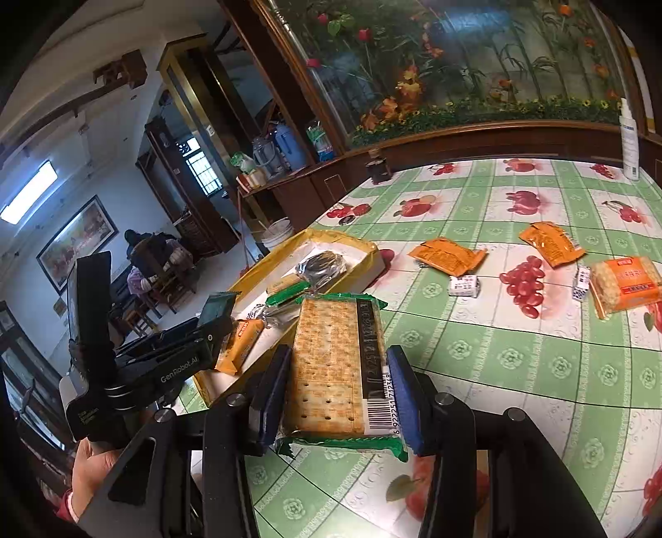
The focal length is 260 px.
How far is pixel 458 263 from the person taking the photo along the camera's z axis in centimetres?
25.8

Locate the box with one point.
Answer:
[364,248]

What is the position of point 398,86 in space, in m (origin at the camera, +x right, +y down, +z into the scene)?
(0.304, -0.991, 0.962)

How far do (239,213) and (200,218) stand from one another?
1.67 meters

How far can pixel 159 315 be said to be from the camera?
2929mm

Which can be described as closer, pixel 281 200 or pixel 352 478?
pixel 352 478

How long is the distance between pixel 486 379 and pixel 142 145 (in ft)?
16.70

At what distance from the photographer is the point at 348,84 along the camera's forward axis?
110.6cm

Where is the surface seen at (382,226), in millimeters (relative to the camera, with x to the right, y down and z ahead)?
(79, -103, 440)

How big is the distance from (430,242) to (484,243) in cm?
7.4

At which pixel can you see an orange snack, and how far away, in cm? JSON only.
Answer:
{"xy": [242, 346], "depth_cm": 31.8}

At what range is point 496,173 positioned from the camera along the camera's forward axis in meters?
0.42

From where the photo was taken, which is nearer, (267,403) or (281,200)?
(267,403)

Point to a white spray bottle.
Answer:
[629, 141]

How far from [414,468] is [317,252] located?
0.38 meters

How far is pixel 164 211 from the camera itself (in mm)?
3944

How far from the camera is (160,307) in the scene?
9.786ft

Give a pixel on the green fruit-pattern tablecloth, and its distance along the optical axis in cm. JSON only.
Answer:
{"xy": [476, 352], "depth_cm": 19.3}

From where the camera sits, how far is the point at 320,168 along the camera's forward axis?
4.738ft

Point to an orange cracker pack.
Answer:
(625,284)

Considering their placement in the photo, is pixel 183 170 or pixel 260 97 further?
pixel 260 97

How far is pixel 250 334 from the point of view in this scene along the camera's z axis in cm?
33.2
